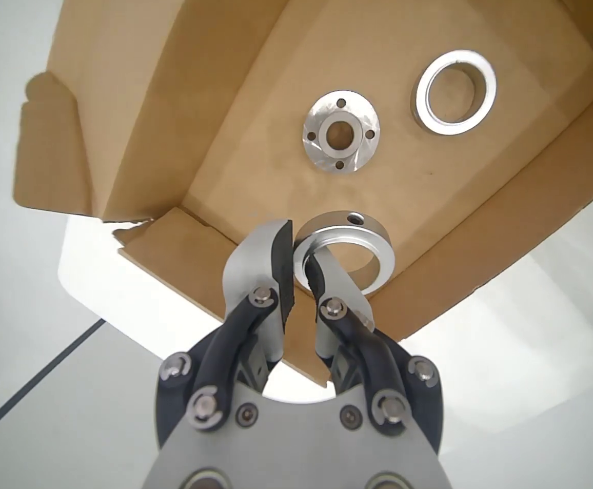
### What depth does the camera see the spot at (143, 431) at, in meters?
Roughly 0.436 meters

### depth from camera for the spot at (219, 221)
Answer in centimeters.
Roughly 23.5 centimeters

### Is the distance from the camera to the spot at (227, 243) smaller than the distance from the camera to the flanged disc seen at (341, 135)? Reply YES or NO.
NO

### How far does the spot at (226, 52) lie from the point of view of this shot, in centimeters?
Roughly 15.3 centimeters

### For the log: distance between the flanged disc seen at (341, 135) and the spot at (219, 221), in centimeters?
Roughly 13.4 centimeters

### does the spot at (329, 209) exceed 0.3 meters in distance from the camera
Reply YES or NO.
NO

